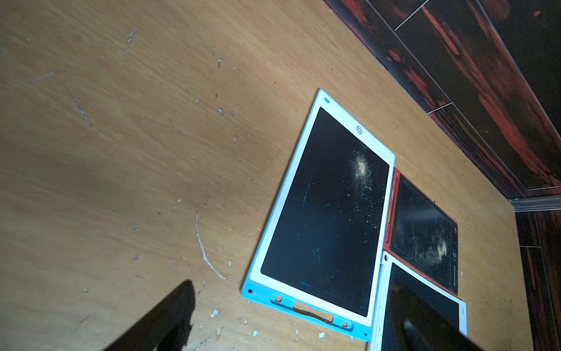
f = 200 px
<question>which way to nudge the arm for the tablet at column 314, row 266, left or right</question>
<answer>Right</answer>
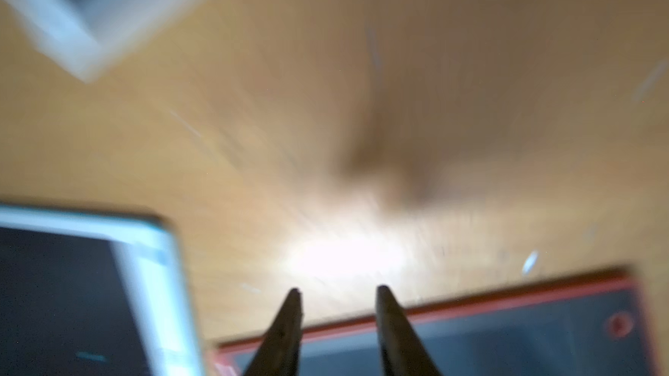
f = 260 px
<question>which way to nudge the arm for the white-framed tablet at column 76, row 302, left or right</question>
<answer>Left</answer>
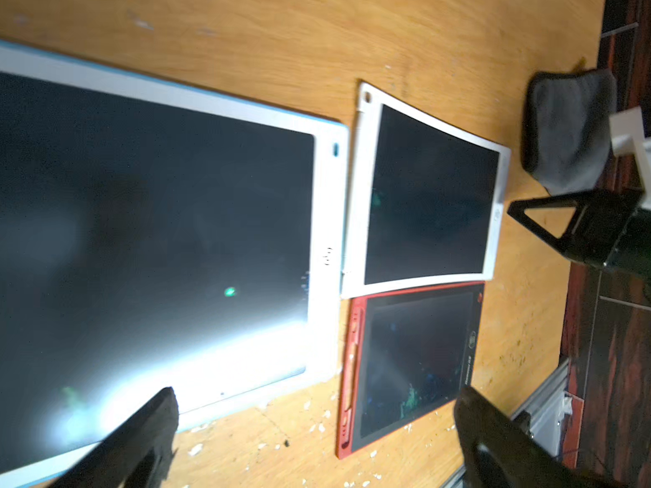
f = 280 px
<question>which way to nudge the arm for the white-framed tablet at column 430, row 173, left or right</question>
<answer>Right</answer>
